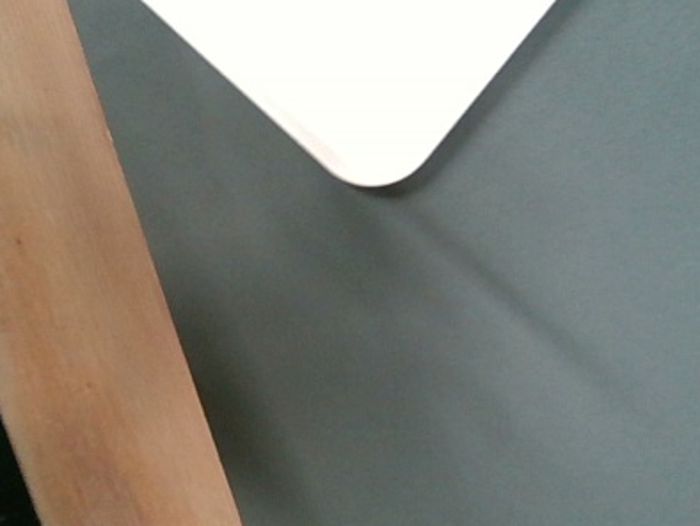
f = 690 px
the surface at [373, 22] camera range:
33.1 cm
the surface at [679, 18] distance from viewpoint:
29.3 cm
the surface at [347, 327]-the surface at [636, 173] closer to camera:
The surface at [636, 173]
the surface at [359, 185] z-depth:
35.2 cm
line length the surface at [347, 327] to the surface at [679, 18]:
20.4 cm
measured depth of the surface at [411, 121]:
33.4 cm
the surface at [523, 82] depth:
31.7 cm
